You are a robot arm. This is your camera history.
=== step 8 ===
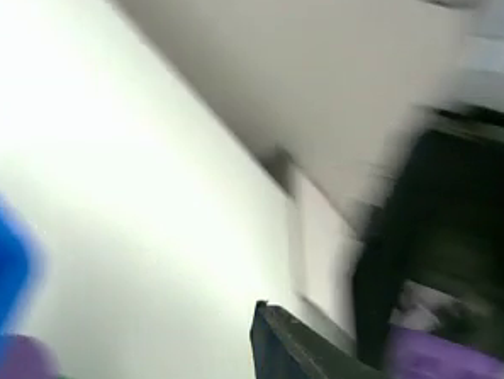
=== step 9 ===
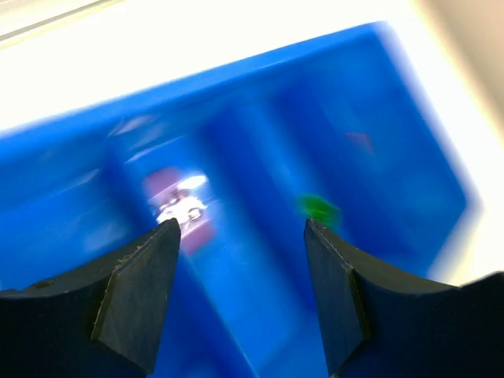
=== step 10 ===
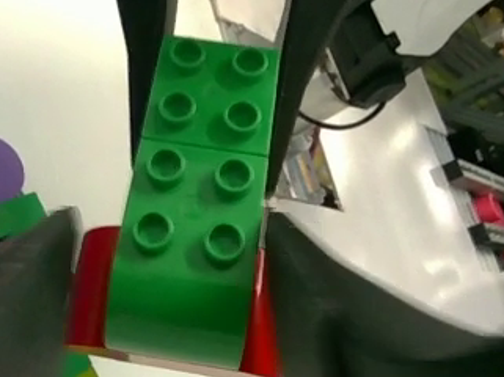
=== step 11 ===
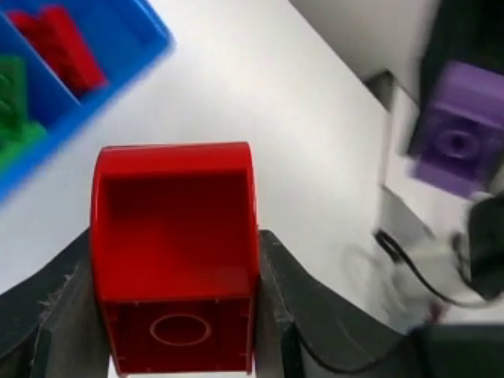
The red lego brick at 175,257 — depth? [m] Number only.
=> 0.121
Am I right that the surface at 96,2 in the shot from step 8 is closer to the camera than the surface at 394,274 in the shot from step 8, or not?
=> no
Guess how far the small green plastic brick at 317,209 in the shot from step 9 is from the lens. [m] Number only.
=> 0.298
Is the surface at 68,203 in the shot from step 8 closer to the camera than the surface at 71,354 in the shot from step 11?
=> no
